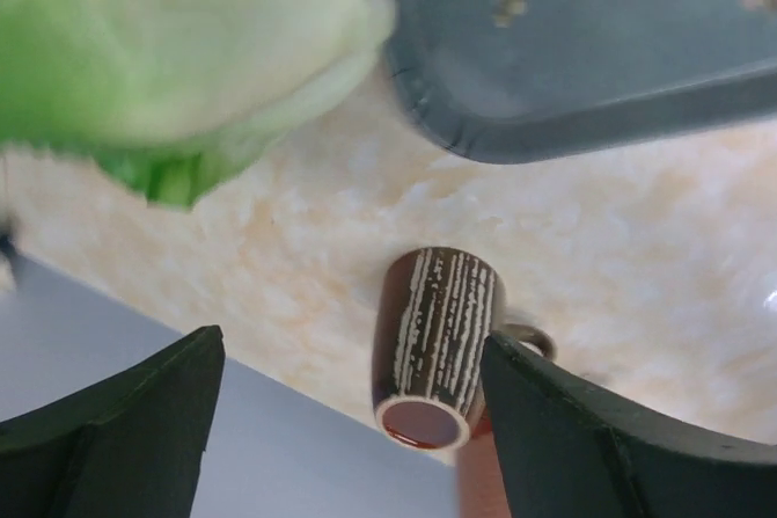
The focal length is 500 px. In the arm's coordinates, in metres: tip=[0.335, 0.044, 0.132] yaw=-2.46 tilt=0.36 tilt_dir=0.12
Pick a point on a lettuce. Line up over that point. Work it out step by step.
Lettuce: pixel (115, 81)
Spot straight below the gripper: (422, 171)
Error right in the picture: about -0.080 m
Error up in the picture: about 0.062 m
Picture right, in the arm's axes = (cos(yaw), sin(yaw)) = (cos(-2.46), sin(-2.46)) = (-0.777, -0.630)
Picture up, in the arm's axes = (-sin(yaw), cos(yaw)) = (0.630, -0.777)
Move = error right * picture right + error up * picture up = -0.080 * (-0.777, -0.630) + 0.062 * (0.630, -0.777) = (0.101, 0.002) m
Goal = tip + move = (0.335, 0.044) + (0.101, 0.002) = (0.436, 0.046) m
Length of the move = sqrt(0.101^2 + 0.002^2) = 0.101 m
Lined up already (within 0.02 m)? 0.101 >= 0.02, so no
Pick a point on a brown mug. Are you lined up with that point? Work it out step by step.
Brown mug: pixel (433, 342)
Spot straight below the gripper: (422, 171)
Error right in the picture: about 0.021 m
Error up in the picture: about -0.050 m
Picture right, in the arm's axes = (cos(yaw), sin(yaw)) = (cos(-2.46), sin(-2.46)) = (-0.777, -0.630)
Picture up, in the arm's axes = (-sin(yaw), cos(yaw)) = (0.630, -0.777)
Move = error right * picture right + error up * picture up = 0.021 * (-0.777, -0.630) + (-0.050) * (0.630, -0.777) = (-0.048, 0.026) m
Goal = tip + move = (0.335, 0.044) + (-0.048, 0.026) = (0.287, 0.070) m
Length of the move = sqrt((-0.048)^2 + 0.026^2) = 0.055 m
Lined up (within 0.02 m)? 0.055 >= 0.02, so no
